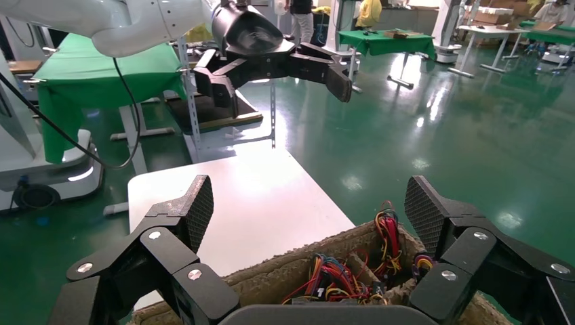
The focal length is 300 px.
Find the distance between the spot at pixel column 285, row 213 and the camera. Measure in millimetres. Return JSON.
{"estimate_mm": 861}
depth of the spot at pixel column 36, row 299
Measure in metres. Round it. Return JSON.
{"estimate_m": 1.32}
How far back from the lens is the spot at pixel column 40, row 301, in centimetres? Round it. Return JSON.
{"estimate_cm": 131}
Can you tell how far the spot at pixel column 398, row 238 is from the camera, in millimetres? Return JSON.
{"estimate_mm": 456}
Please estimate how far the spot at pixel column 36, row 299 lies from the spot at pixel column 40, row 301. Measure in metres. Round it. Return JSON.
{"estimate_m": 0.03}
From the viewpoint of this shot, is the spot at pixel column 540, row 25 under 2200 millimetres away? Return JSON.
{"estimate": false}
